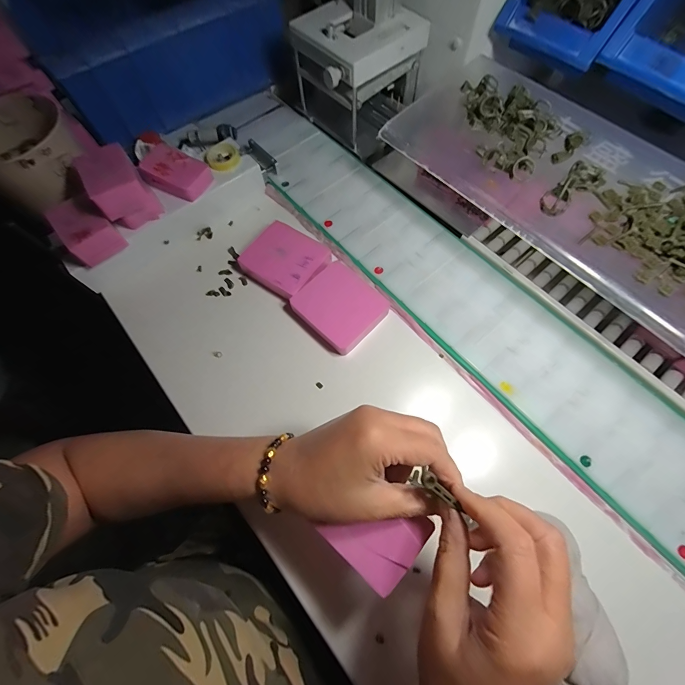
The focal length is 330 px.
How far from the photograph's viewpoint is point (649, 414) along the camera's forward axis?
0.322 m

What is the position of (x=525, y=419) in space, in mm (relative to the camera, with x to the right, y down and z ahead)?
(183, 77, 328)

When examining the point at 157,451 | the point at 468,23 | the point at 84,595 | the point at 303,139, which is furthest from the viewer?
the point at 303,139

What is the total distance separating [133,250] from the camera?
401 mm

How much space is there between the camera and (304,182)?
1.492 ft

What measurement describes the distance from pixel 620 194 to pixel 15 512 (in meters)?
0.530

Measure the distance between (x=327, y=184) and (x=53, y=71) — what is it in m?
0.346

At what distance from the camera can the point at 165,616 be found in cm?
19.8

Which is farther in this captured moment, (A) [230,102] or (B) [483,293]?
(A) [230,102]

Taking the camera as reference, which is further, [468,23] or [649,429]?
[468,23]

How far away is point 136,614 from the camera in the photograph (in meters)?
0.191

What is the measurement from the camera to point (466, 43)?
0.414 meters

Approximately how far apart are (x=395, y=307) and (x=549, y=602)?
11.01 inches

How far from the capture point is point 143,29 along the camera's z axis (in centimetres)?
40.0

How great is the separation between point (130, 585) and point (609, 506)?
39.2 cm

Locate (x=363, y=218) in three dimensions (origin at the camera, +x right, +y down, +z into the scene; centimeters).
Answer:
(2.8, -16.0, 42.5)

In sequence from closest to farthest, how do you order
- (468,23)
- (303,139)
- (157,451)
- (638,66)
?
1. (157,451)
2. (638,66)
3. (468,23)
4. (303,139)

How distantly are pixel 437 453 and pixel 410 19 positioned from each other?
1.691 feet

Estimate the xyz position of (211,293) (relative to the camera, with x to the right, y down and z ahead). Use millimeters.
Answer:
(-161, -60, 402)

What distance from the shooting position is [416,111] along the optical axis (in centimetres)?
48.4

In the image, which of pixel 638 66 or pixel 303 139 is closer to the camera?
pixel 638 66

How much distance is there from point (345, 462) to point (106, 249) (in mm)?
360

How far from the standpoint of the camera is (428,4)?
401 mm
